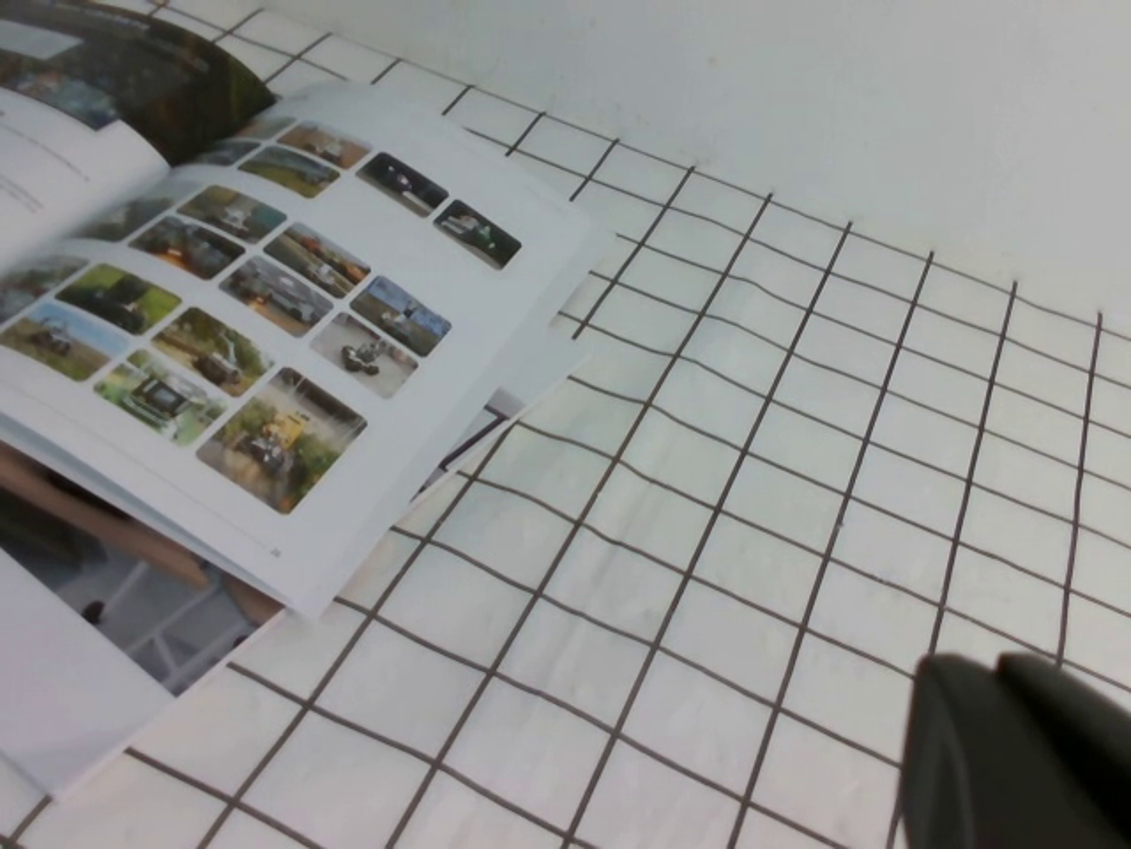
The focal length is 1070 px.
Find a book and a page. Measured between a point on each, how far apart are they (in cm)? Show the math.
Book: pixel (276, 310), depth ≈ 44.6 cm
Page: pixel (265, 345), depth ≈ 43.2 cm
Offset in the image plane ≈ 1.6 cm
Depth offset = 44.6 - 43.2 = 1.4 cm
Total distance = sqrt(offset in the image plane^2 + depth offset^2) = sqrt(1.6^2 + 1.4^2) = 2.1 cm
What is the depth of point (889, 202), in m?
0.61
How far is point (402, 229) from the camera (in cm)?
50.6
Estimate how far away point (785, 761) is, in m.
0.38
